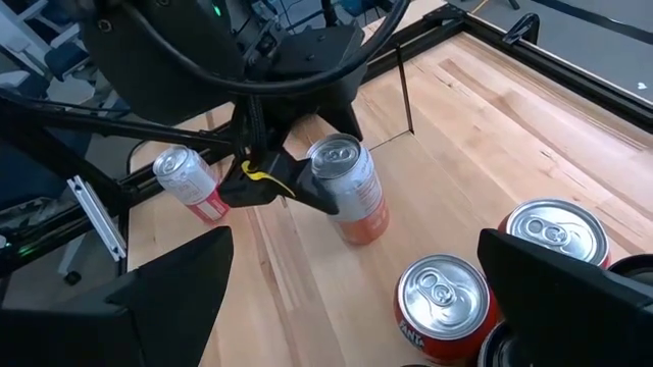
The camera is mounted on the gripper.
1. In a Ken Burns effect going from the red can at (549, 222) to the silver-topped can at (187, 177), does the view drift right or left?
left
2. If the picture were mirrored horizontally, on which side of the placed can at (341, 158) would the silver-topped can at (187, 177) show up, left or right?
right
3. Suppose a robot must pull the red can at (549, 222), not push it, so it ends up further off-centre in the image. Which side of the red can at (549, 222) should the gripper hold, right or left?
right
